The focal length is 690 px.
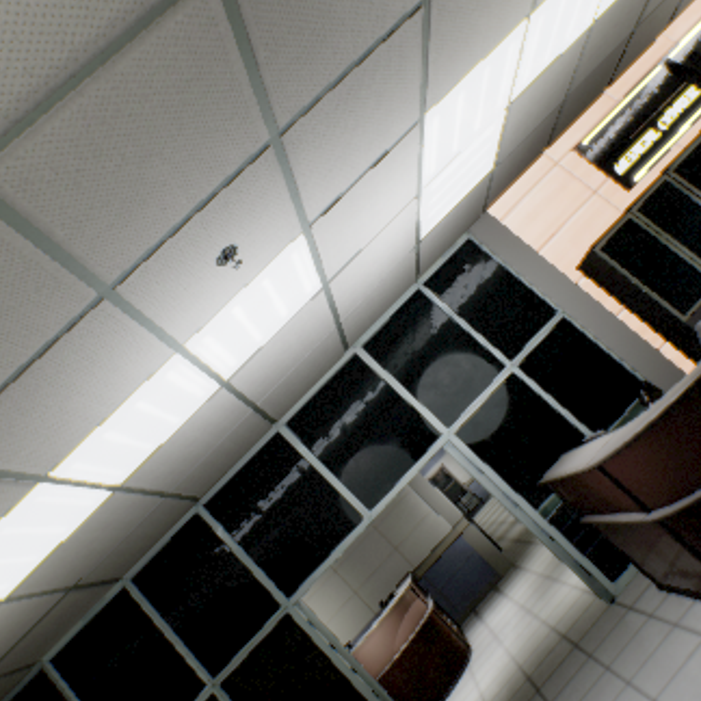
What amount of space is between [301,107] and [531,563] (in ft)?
30.5

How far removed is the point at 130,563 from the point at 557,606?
447 cm

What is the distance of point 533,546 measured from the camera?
1173 centimetres

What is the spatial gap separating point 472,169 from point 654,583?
3.57 meters

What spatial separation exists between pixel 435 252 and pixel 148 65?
481 centimetres

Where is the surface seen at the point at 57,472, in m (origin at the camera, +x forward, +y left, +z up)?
(3.86, 1.62, -0.66)

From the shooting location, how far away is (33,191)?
2.21 m

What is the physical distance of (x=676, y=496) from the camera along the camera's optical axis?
3.73 meters

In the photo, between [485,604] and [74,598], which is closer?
[74,598]

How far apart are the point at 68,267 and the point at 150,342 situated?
0.98 meters

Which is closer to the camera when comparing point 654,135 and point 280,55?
point 280,55

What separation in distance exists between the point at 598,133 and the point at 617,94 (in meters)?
0.57

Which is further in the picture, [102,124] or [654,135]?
[654,135]

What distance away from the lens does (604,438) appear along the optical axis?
4.38 meters

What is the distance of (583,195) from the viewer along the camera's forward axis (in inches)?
281

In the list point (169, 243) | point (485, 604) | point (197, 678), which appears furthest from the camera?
point (485, 604)

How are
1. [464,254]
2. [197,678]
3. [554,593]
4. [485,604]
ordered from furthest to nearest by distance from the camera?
1. [485,604]
2. [554,593]
3. [464,254]
4. [197,678]

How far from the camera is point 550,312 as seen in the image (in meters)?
6.90

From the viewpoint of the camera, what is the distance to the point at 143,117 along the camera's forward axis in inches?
92.4

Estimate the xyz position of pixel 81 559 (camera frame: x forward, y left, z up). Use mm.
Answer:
(5251, 2005, -1540)

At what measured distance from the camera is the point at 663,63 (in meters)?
7.38

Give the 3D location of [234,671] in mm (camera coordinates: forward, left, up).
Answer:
(6338, 1033, -2851)

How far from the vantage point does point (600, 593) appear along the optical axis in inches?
245
